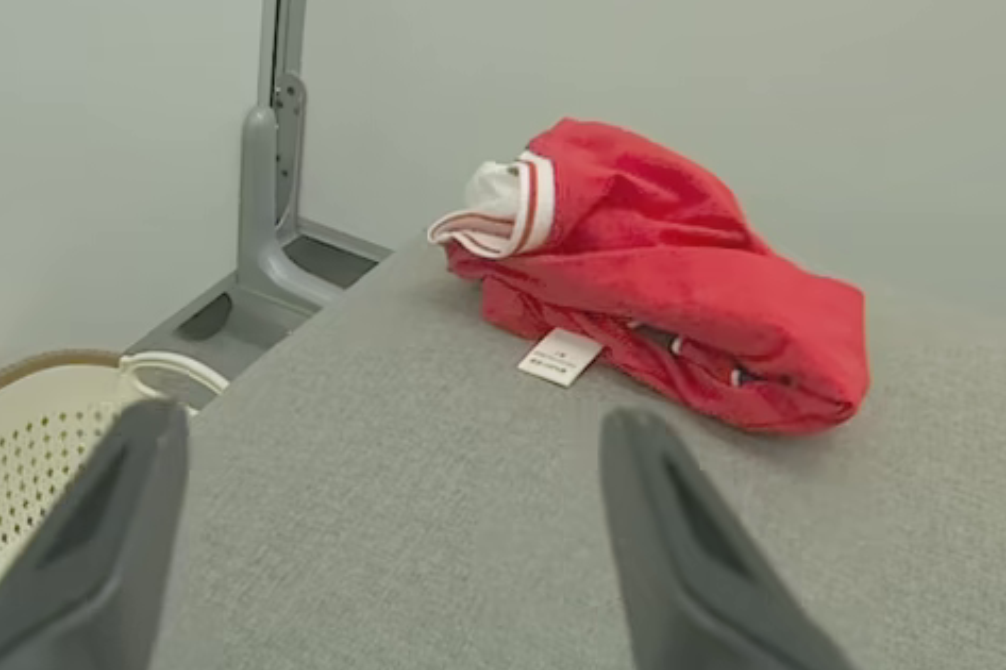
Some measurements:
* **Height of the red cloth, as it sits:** 72mm
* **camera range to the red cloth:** 442mm
